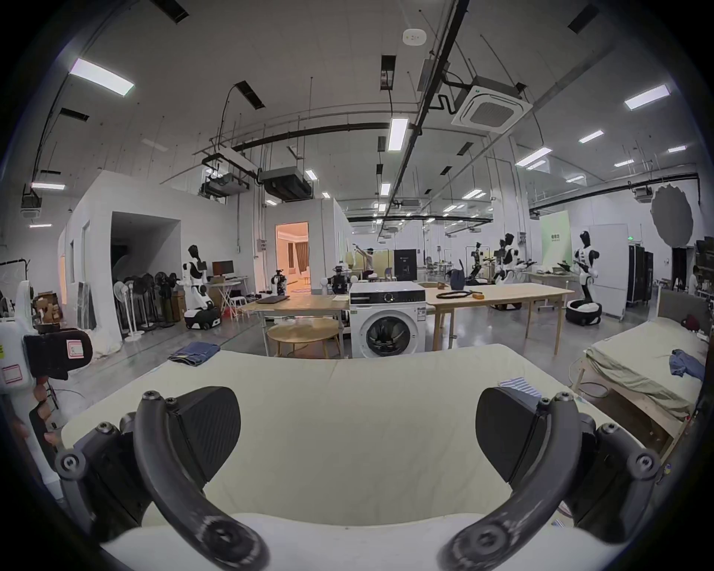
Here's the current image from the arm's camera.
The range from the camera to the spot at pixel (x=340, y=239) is 7330 millimeters.
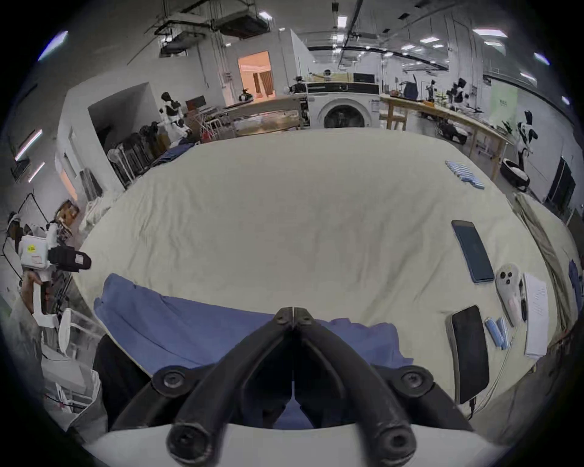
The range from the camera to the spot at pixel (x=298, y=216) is 385 millimeters.
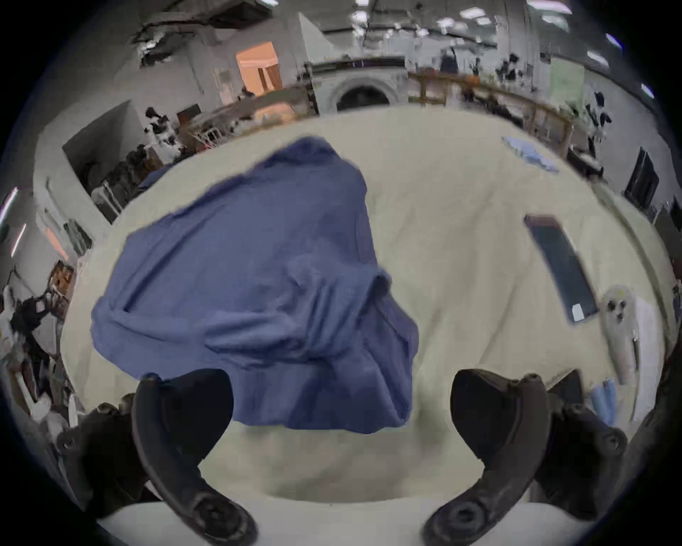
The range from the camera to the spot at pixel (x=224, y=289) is 218 millimeters.
